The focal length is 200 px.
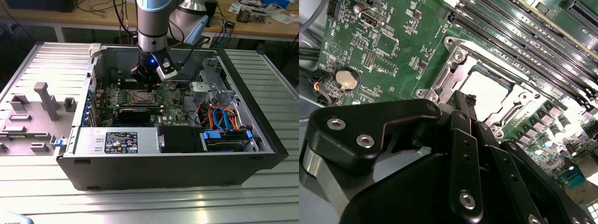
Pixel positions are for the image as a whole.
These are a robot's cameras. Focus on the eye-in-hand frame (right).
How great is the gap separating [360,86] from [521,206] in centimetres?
17.8

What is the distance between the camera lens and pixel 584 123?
199 mm

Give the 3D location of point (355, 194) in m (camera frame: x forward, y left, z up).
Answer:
(0.063, 0.030, -0.026)

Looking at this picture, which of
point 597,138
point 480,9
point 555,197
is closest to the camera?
point 555,197

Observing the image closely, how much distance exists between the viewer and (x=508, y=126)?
0.207 metres

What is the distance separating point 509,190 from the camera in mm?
76

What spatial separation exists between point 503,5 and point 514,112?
0.307ft

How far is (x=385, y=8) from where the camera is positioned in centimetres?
15.5

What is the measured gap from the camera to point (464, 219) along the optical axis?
5.8cm

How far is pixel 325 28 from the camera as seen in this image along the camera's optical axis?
16.7cm

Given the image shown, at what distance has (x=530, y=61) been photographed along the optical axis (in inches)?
6.52

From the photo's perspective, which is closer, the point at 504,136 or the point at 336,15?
the point at 336,15

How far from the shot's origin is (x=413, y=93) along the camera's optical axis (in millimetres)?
195

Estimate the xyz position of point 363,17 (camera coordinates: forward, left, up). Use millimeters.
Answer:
(149, 64, 71)

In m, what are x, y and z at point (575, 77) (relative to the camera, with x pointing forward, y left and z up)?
(0.169, -0.108, 0.029)

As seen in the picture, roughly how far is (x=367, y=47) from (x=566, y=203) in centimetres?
17.8

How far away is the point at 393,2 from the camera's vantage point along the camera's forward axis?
0.500ft

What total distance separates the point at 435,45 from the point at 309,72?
142mm

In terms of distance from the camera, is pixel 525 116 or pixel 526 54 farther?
pixel 525 116

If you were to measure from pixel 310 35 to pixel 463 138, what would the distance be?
18.1cm

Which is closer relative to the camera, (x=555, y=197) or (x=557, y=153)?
(x=555, y=197)

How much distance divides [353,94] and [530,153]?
0.659ft

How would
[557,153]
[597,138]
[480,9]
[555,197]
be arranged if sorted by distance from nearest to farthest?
[555,197]
[480,9]
[597,138]
[557,153]
